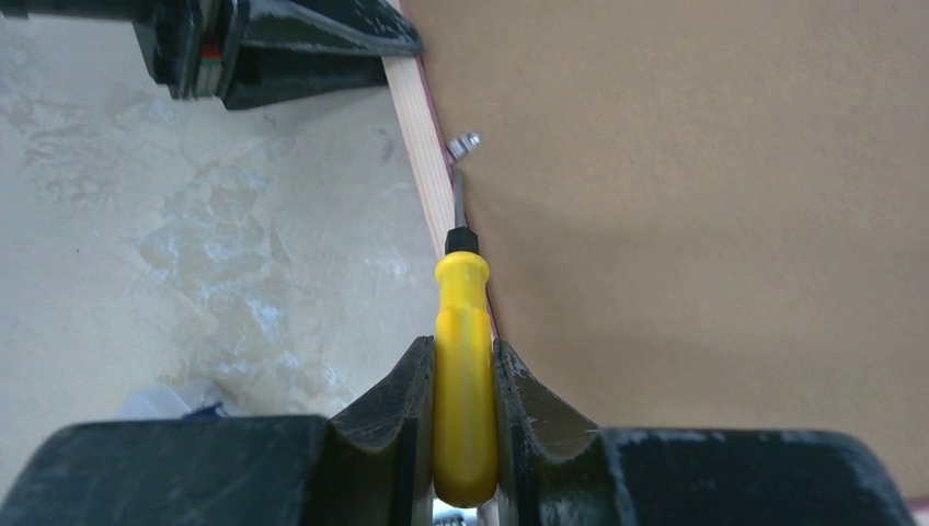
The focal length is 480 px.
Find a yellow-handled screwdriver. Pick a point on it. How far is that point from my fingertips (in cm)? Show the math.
Where the fingertips would meet: at (467, 354), depth ≈ 14.8 cm
Yellow-handled screwdriver: at (466, 466), depth ≈ 10.4 cm
Forward = object depth − fingertip depth = 10.4 − 14.8 = -4.4 cm
Right of the fingertips ≈ 0.0 cm
Down from the fingertips ≈ 1.7 cm
Distance = √(forward² + right² + down²) = √((-4.4)² + 0.0² + 1.7²) = 4.7 cm
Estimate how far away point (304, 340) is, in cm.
24.6
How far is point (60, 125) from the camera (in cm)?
28.3
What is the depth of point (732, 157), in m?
0.195
